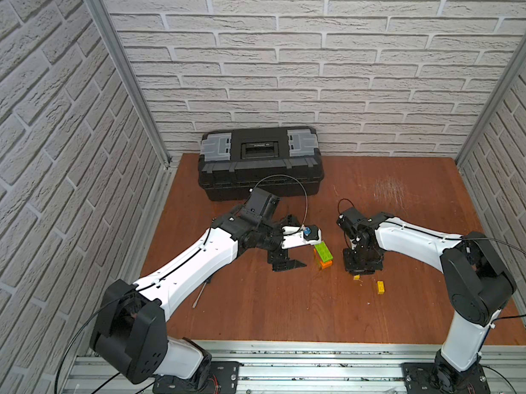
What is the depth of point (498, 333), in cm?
83.0
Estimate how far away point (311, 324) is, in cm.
84.8
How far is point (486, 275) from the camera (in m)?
0.52
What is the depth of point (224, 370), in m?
0.76
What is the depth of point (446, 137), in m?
1.19
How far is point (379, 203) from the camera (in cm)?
110.4
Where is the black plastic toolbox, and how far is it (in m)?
(273, 161), 0.983 m
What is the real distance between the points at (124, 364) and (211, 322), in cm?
43.2
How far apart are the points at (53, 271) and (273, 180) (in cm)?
60.8
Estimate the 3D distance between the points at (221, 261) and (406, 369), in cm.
55.9
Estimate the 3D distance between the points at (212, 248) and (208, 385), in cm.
42.4
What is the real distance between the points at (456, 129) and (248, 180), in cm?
79.6
